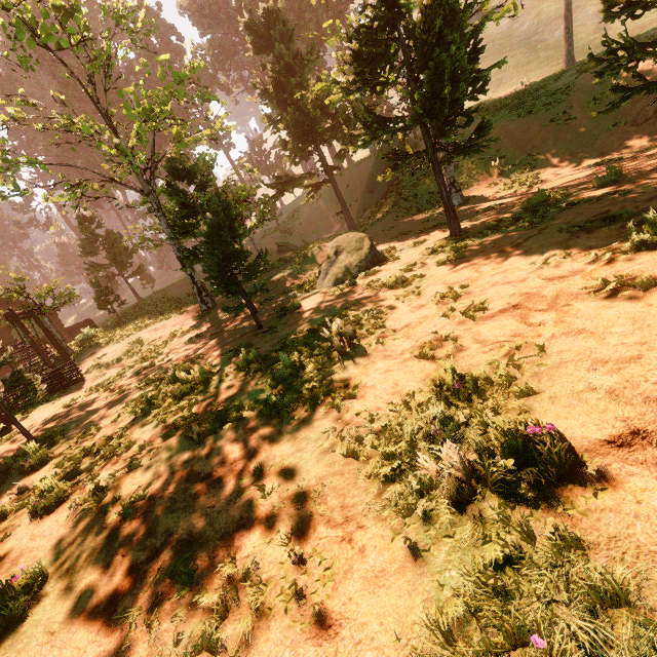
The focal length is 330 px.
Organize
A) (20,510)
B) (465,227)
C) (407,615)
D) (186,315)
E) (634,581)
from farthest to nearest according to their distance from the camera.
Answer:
(186,315), (465,227), (20,510), (407,615), (634,581)

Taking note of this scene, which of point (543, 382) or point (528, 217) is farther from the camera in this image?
point (528, 217)

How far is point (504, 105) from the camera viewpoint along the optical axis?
2127cm

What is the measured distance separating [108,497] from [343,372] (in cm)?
421

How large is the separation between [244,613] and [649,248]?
7367 millimetres

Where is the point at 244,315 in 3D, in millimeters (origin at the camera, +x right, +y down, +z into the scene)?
(-3526, -541, 13844)

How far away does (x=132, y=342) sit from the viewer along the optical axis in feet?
55.0

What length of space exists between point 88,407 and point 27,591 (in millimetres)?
7767

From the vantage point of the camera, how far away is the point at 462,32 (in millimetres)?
8203

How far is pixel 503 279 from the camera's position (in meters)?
6.50

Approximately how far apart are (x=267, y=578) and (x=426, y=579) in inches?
56.2

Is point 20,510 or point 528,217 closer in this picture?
point 20,510

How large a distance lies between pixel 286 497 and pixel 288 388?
8.27ft

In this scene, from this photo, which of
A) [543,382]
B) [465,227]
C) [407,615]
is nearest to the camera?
[407,615]

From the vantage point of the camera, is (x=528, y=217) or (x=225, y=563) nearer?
(x=225, y=563)

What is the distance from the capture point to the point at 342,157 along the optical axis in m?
21.5

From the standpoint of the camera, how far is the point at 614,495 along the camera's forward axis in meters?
2.40

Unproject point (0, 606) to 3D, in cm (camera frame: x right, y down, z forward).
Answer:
(-354, 299, 354)

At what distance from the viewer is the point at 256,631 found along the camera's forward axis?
2582mm

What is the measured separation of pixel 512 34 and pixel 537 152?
1632 inches

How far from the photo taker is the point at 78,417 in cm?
973

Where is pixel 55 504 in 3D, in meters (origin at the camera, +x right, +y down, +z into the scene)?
(-4.55, 2.94, 5.49)

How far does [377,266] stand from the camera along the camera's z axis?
11.6 meters
